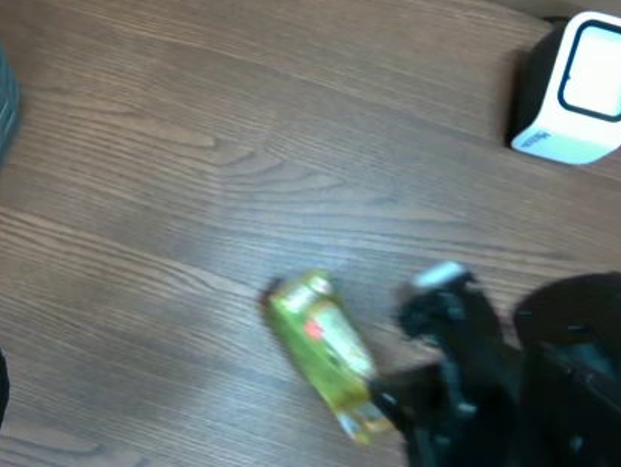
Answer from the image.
> For the next grasp on the green packet at (308, 320), shift left or shift right?
right
> how much further does the gripper need to advance to be level with the green packet at (308, 320)
(in cm)
24.6
